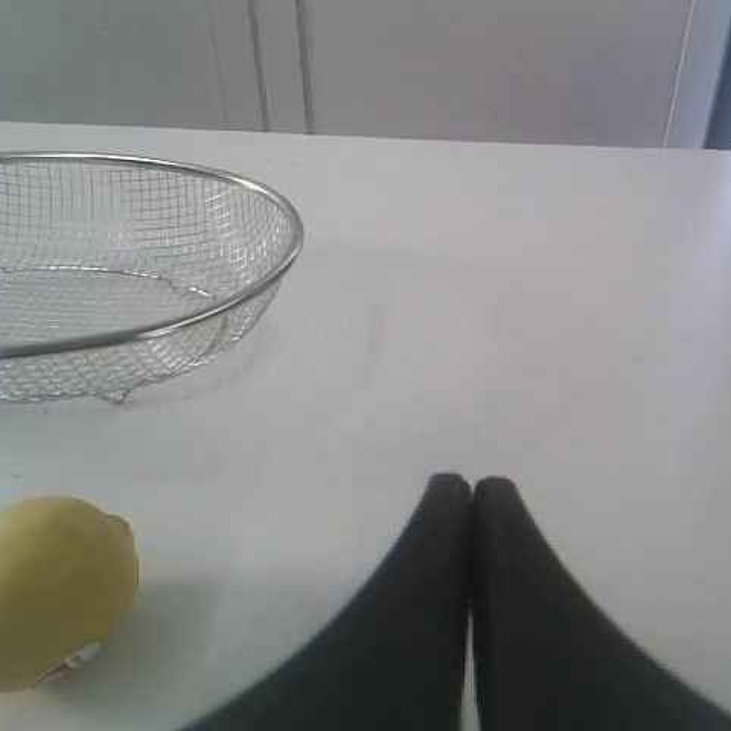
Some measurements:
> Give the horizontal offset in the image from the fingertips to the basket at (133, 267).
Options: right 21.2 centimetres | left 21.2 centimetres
left 21.2 centimetres
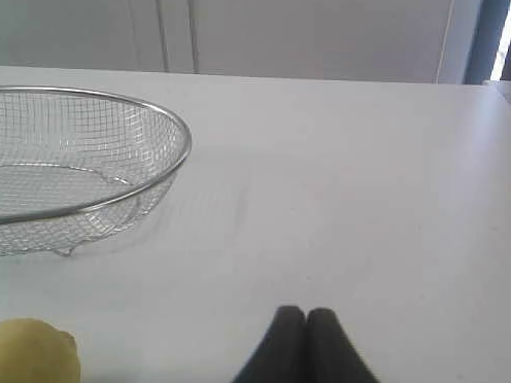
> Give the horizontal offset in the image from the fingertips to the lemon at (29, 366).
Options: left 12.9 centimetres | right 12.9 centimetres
left 12.9 centimetres
